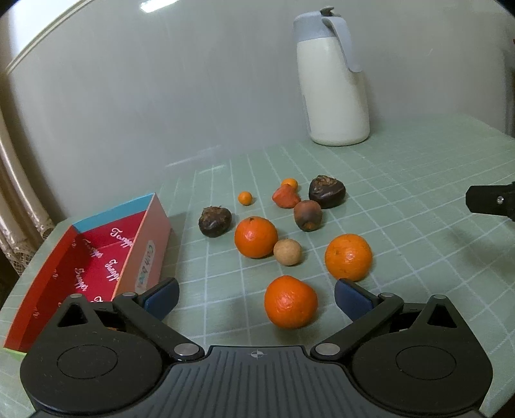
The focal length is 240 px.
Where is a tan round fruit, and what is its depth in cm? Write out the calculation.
Pixel: (288, 252)
Endpoints: (273, 252), (303, 252)
Apparent span = 303 - 273 = 30 px
Real span ≈ 2.7 cm
Distance from the camera = focal length · real span / apparent span = 240 · 2.7 / 30 = 21.6 cm
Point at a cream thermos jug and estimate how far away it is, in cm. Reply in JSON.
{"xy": [335, 84], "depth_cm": 34.7}
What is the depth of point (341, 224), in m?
0.246
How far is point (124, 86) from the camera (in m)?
0.418
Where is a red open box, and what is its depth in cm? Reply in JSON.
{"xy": [96, 257], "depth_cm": 30.6}
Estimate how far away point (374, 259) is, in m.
0.196
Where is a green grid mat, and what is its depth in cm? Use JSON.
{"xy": [418, 200], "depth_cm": 24.2}
